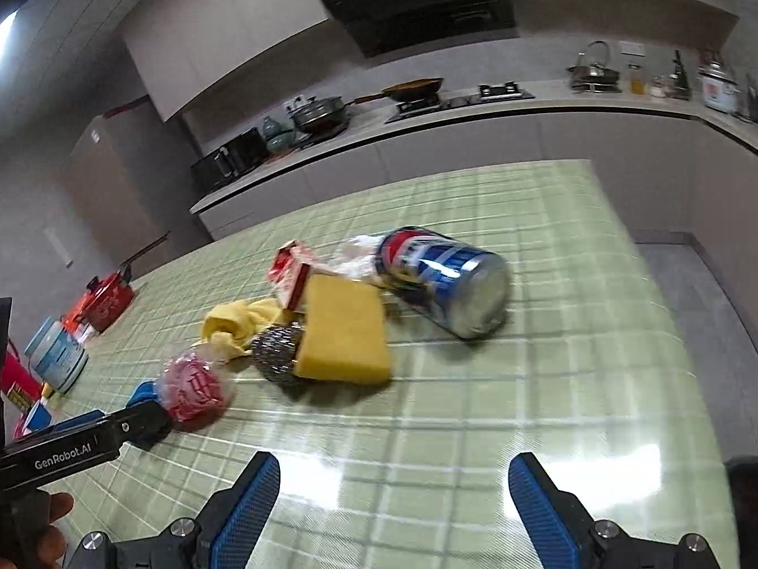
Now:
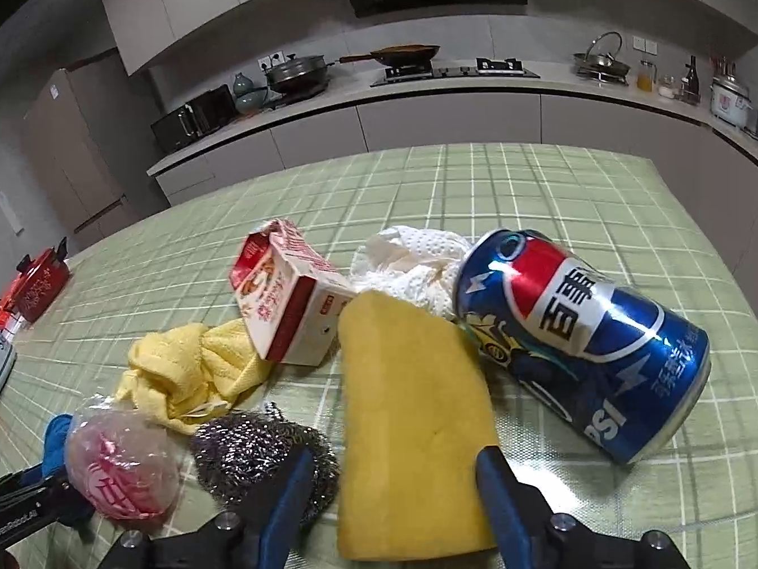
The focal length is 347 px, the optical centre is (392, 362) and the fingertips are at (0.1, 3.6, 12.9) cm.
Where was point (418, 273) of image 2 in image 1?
[367, 259]
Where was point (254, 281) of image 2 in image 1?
[283, 275]
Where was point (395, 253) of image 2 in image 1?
[360, 251]
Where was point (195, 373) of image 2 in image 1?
[246, 321]
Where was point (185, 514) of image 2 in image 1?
[238, 403]
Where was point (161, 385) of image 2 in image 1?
[227, 328]
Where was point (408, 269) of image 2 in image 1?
[363, 258]
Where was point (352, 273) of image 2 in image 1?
[334, 264]
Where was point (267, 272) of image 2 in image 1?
[289, 269]
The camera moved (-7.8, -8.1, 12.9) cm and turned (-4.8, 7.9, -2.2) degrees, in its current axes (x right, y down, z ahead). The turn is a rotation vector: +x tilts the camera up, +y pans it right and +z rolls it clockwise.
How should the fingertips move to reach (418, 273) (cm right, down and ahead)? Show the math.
Same point in image 1: (367, 259)
Lens distortion: small
Without the rotation = (367, 259) rotated by (4.8, -7.9, 2.2) degrees = (321, 222)
Disparity in x = 321 - 418 = -97 px
Pixels from centre = 321 - 392 = -71 px
Depth = (focal length · move right - pixels from centre · move ahead) / disparity = (347 · (-7.8) - (-71) · 12.9) / (-97) = (-2706.6 - (-915.9)) / (-97) = -1790.7 / (-97) = 18.5 cm
Right of the camera ≈ 1.4 cm
Down from the camera ≈ -4.9 cm
From the fingertips = (right, down, depth) - fingertips = (1.4, -4.9, 18.5) - (0.1, 3.6, 12.9) = (1.3, -8.5, 5.6) cm
Would closing now pinch that exact spot? no
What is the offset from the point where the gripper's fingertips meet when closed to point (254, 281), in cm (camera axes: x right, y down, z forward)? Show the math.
Same point in image 1: (283, 275)
Lens distortion: too large to triangulate
Estimated depth ≈ 21.2 cm
Right of the camera ≈ -9.1 cm
Down from the camera ≈ -5.3 cm
From the fingertips = (right, down, depth) - fingertips = (-9.1, -5.3, 21.2) - (0.1, 3.6, 12.9) = (-9.2, -8.9, 8.3) cm
Would closing now pinch that exact spot? no
